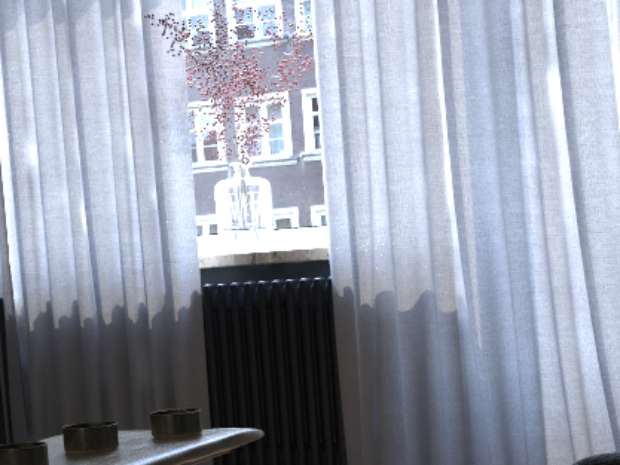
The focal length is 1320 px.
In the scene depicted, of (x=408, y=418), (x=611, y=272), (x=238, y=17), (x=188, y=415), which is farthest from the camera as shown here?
(x=238, y=17)

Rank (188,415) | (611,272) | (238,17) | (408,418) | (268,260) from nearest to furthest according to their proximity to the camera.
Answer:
(188,415) → (611,272) → (408,418) → (268,260) → (238,17)

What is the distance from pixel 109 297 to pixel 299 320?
61 cm

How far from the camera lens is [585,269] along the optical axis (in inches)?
142

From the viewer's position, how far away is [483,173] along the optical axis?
3763 millimetres

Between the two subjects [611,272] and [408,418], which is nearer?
[611,272]

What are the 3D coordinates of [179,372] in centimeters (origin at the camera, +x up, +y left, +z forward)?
(-43, 40, 410)

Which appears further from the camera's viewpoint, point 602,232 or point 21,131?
point 21,131

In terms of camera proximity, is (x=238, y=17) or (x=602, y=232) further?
(x=238, y=17)

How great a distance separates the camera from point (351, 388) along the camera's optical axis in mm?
3931

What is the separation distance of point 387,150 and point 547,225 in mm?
529

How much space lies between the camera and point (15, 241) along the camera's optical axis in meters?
4.35

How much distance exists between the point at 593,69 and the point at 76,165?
1639mm

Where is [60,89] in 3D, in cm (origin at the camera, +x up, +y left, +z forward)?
(44, 77, 425)

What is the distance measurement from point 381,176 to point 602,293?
29.7 inches

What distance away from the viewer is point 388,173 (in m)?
3.84

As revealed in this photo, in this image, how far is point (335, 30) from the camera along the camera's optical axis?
3.91m

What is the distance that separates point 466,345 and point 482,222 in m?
0.36

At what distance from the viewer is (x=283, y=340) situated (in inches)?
159

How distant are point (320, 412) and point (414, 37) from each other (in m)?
1.16

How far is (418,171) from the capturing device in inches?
152

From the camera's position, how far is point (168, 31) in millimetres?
4150

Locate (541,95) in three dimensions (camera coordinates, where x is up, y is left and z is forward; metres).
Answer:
(0.38, -0.64, 3.64)
